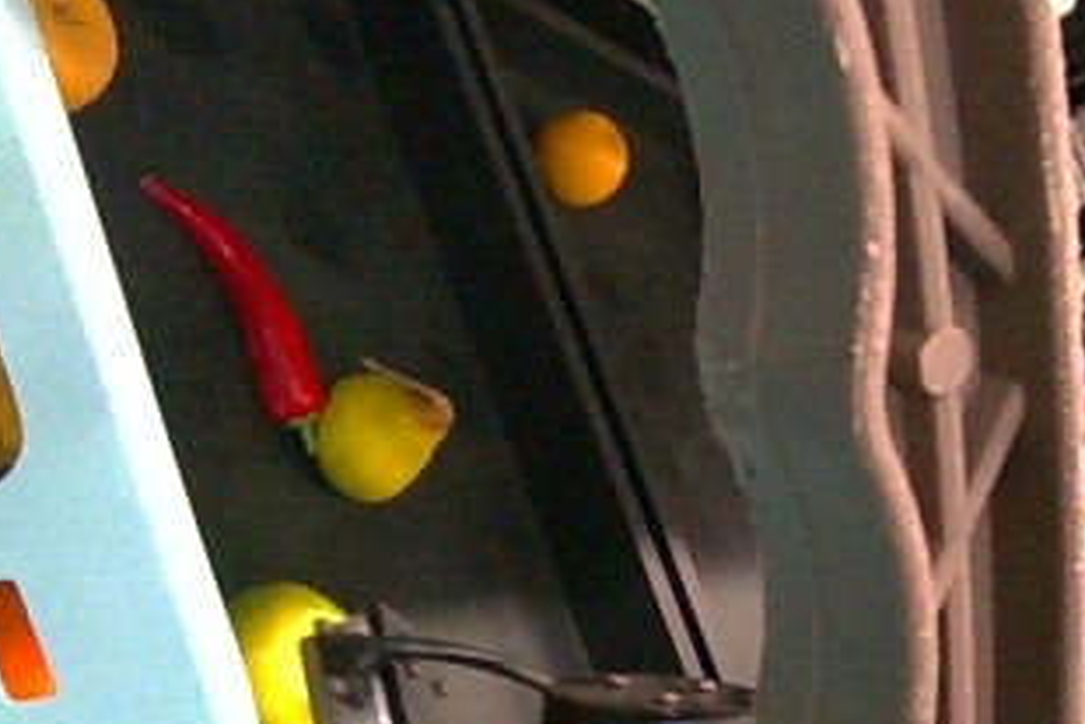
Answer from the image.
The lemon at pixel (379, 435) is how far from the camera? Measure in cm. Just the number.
74.1
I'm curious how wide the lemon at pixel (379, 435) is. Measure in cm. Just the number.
6.0
